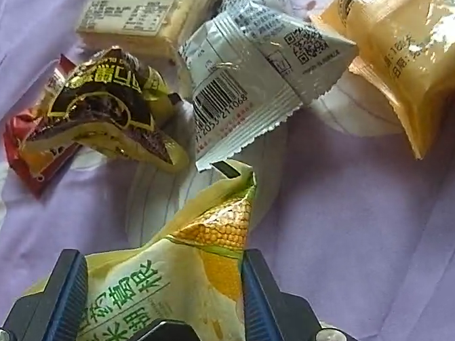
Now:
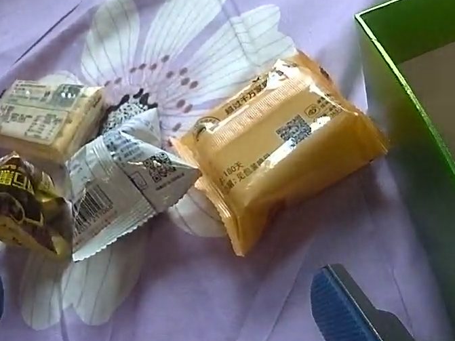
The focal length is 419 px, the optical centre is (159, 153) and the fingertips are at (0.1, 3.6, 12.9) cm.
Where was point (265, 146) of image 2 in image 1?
[438, 16]
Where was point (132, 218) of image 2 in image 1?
[273, 112]
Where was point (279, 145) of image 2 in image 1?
out of view
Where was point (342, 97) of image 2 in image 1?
out of view
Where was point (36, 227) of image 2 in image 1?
[146, 132]
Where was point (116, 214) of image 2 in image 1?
[252, 107]
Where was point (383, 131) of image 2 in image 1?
out of view
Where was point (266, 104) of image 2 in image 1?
out of view
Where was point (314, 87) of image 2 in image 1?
out of view
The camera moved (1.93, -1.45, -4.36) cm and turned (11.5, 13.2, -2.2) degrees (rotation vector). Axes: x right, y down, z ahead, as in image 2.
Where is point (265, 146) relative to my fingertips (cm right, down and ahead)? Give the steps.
In image 1: (438, 16)
Lens distortion: too large to triangulate
Depth ≈ 17.9 cm
Right of the camera = (x − centre x) × depth / focal length = (265 − 159) × 17.9 / 419 = 4.5 cm
Down from the camera = (y − centre y) × depth / focal length = (146 − 153) × 17.9 / 419 = -0.3 cm
From the fingertips = (right, down, depth) − fingertips = (4.5, -0.3, 17.9) − (0.1, 3.6, 12.9) = (4.4, -3.9, 5.0) cm
Would closing now pinch that exact spot? no
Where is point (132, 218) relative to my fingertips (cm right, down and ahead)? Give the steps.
In image 1: (273, 112)
Lens distortion: too large to triangulate
Depth ≈ 19.6 cm
Right of the camera = (x − centre x) × depth / focal length = (132 − 159) × 19.6 / 419 = -1.3 cm
Down from the camera = (y − centre y) × depth / focal length = (218 − 153) × 19.6 / 419 = 3.0 cm
From the fingertips = (right, down, depth) − fingertips = (-1.3, 3.0, 19.6) − (0.1, 3.6, 12.9) = (-1.4, -0.6, 6.7) cm
Would closing now pinch that exact spot? no
